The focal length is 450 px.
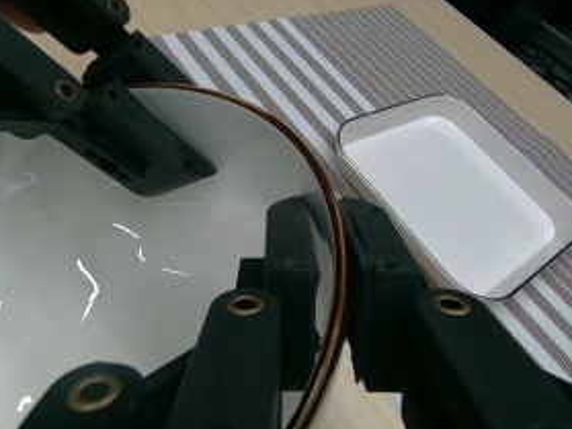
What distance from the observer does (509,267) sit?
0.29 m

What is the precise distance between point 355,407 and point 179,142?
0.16m

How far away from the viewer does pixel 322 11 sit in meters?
0.43

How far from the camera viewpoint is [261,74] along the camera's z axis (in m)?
0.34

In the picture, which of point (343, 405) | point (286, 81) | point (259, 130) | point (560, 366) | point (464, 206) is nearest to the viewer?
point (259, 130)

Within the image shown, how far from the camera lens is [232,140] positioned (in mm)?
126

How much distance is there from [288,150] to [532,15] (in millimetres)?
2055

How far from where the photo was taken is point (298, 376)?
7.5 cm

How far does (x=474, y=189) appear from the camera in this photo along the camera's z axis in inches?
13.05

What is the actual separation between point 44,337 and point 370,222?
0.13m

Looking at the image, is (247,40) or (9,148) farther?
(247,40)

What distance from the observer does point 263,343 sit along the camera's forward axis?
2.40 inches

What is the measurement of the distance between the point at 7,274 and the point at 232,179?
0.08 meters

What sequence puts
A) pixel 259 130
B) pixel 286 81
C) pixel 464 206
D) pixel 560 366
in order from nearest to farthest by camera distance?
pixel 259 130
pixel 560 366
pixel 464 206
pixel 286 81

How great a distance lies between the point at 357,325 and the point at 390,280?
0.01 metres

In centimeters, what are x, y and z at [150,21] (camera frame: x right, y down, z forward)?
(-10.5, -15.0, 34.1)

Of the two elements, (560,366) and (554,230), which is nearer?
(560,366)

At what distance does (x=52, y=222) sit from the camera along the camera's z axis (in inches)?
6.05

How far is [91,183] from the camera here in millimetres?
149

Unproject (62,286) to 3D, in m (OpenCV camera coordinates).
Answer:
(-0.082, 0.026, 0.163)

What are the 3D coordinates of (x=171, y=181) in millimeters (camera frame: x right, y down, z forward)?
(-33, -9, 126)

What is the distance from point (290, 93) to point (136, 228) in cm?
20.7
